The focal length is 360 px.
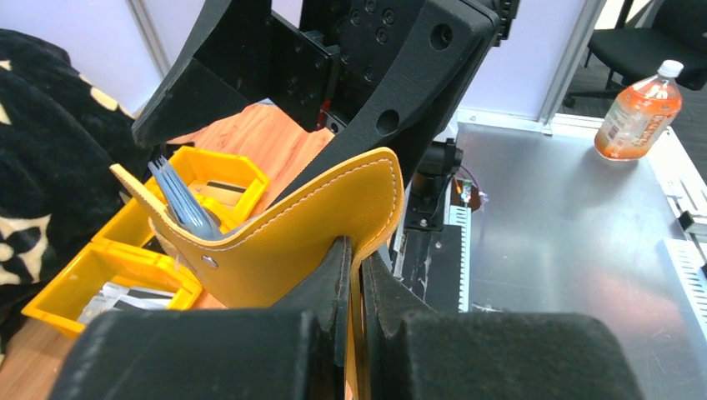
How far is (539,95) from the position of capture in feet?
2.711

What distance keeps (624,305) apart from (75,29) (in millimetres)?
1162

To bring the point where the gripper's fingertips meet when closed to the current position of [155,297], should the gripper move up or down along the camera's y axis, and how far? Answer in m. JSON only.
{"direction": "down", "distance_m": 0.126}

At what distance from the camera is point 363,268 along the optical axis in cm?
11.0

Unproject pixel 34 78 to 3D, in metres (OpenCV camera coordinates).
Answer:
(-0.507, -0.195, 0.554)

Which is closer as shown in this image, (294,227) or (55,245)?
(294,227)

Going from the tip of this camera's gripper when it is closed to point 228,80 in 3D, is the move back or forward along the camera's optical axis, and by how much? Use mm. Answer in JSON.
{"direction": "forward", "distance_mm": 30}

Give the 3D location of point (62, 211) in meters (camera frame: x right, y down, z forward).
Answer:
(-0.440, 0.011, 0.525)

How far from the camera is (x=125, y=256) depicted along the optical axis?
525 mm

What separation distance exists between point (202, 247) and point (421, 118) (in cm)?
9.3

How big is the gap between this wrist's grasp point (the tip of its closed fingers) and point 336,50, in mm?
94

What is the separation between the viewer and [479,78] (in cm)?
83.5

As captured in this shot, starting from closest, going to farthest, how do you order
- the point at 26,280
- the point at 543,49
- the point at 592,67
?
the point at 26,280, the point at 543,49, the point at 592,67

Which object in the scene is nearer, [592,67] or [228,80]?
[228,80]

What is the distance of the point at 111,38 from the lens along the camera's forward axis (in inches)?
33.10

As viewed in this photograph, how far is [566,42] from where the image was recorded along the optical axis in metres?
0.732

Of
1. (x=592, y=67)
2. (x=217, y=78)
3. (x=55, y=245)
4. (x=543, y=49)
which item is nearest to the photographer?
(x=217, y=78)

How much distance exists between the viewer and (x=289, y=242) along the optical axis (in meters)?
0.128

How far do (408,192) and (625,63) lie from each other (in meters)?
1.906

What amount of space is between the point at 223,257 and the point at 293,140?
725mm

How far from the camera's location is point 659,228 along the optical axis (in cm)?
64.7

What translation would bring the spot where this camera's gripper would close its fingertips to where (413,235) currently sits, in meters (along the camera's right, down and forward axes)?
(0.095, 0.038, 0.491)

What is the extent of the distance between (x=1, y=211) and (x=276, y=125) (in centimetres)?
52.1

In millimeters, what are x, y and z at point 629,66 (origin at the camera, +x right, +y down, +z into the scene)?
(1419, -723, 1868)

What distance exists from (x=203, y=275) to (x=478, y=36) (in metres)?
0.135

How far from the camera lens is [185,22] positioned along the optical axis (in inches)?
35.27

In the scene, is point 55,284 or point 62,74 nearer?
point 55,284
